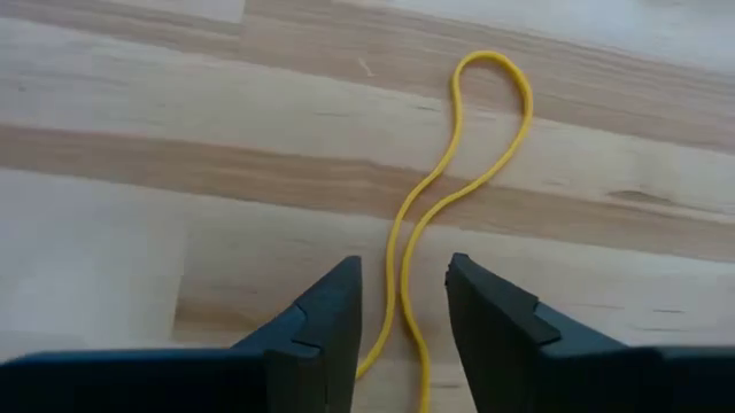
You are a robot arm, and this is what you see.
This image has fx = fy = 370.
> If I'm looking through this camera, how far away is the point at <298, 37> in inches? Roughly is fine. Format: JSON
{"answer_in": 5}
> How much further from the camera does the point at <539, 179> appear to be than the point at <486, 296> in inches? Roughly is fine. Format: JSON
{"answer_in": 2}
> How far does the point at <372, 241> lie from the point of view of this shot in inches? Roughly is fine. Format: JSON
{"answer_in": 5}
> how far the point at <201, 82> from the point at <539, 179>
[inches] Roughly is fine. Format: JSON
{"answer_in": 5}
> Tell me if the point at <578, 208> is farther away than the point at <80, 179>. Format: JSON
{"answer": true}
